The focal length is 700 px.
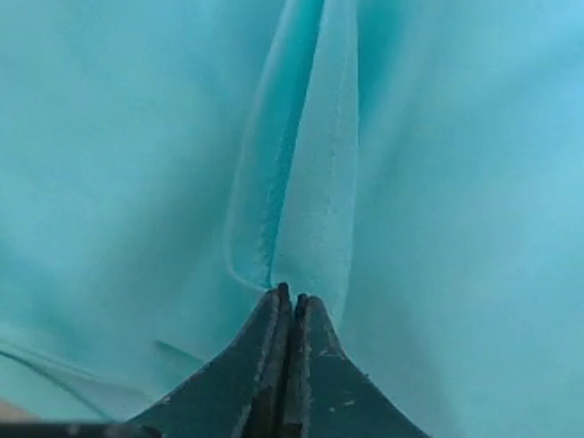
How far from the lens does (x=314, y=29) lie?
200mm

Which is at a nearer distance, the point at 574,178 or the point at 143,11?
the point at 143,11

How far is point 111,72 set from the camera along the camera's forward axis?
198 millimetres

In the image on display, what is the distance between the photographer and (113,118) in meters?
0.20

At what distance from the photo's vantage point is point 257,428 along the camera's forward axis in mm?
79

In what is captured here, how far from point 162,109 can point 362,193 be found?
6.3 cm

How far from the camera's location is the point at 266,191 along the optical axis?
0.672ft

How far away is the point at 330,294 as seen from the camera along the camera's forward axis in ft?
0.69

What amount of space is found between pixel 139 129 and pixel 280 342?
0.11 m

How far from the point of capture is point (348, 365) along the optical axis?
101 mm

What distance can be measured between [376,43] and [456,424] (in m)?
0.12

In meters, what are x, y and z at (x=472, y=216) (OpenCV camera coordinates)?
(0.056, -0.001, 0.215)

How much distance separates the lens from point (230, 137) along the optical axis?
0.20m

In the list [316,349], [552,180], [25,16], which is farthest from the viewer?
[552,180]

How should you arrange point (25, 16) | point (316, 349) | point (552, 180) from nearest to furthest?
point (316, 349) < point (25, 16) < point (552, 180)

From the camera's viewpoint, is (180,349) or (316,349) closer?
(316,349)

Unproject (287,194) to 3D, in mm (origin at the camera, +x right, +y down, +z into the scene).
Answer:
(-1, -7, 203)

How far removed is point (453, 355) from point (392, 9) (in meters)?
0.11

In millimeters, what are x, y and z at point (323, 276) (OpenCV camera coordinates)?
(9, 17, 208)

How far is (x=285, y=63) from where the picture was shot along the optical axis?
20.1 centimetres

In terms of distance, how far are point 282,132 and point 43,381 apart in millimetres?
100

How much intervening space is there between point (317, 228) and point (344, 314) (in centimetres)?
2.9
